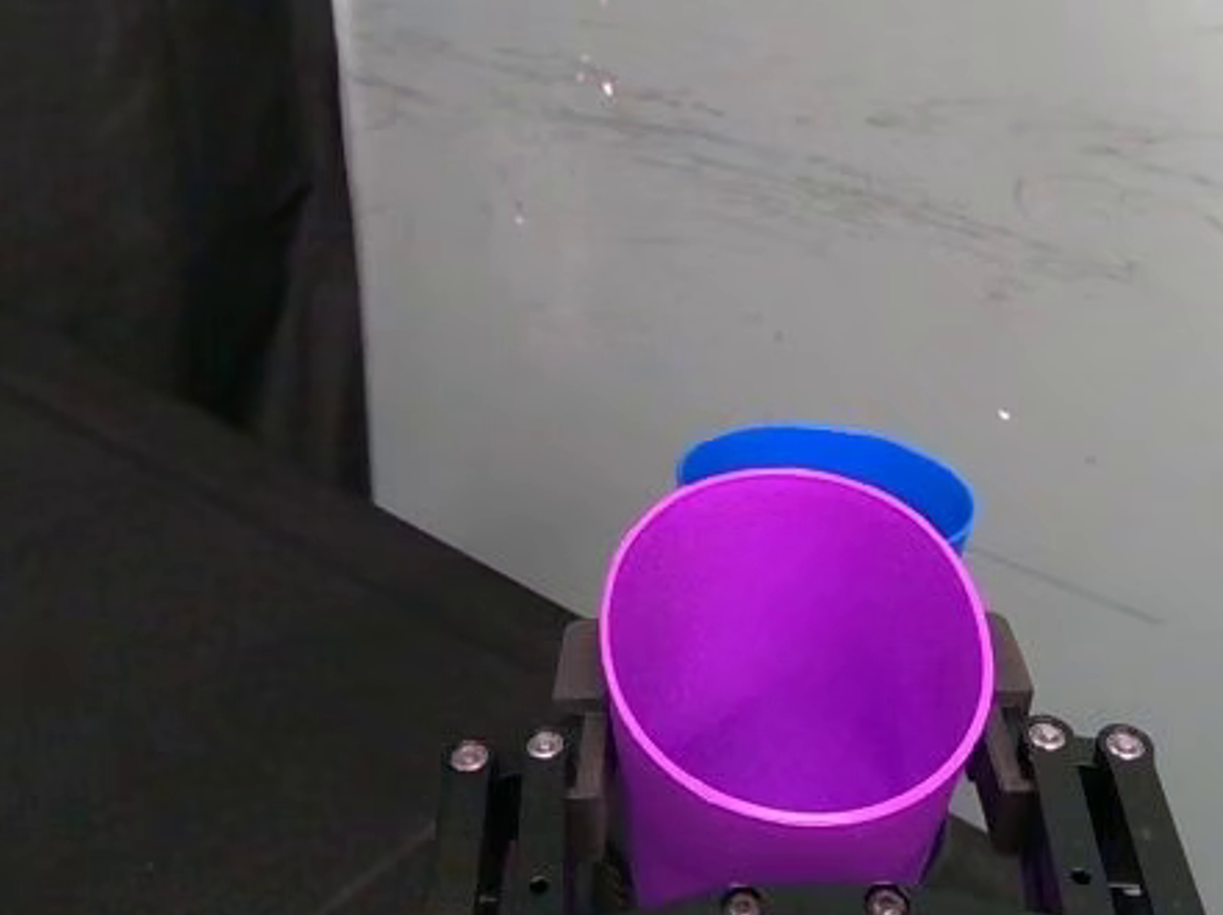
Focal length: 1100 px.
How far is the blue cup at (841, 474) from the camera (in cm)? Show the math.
Actual size ≈ 6.1 cm
Endpoints: (707, 441), (973, 507)
Apparent size = √((973 - 707)² + (507 - 441)²) = 274 px
Depth = focal length × actual size / apparent size = 1100 × 6.1 / 274 = 24.5 cm
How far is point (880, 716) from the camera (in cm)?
17.0
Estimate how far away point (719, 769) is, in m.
0.183
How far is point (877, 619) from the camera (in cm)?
16.6
